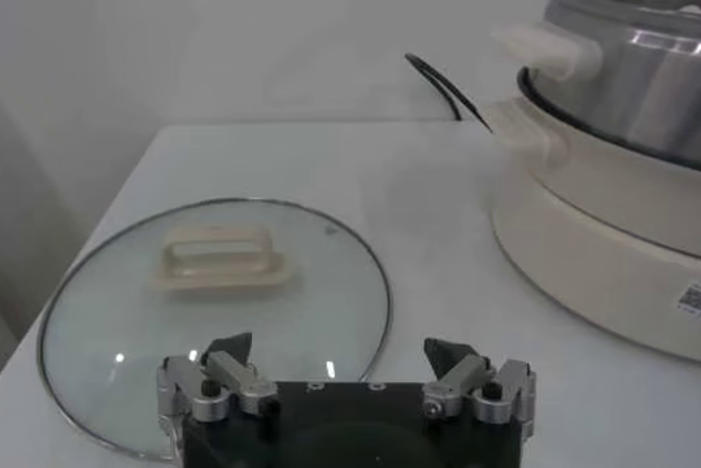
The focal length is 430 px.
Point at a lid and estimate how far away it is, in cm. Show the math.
Position in the image: (226, 268)
Edge pixels: (46, 383), (372, 251)
Size in pixels = √((372 - 46)² + (383 - 251)²) = 352 px
True size ≈ 28.0 cm
Depth = focal length · true size / size in pixels = 430 · 28.0 / 352 = 34.2 cm
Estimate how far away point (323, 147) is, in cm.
58.5
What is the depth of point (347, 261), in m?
0.396
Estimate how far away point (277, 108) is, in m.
0.640
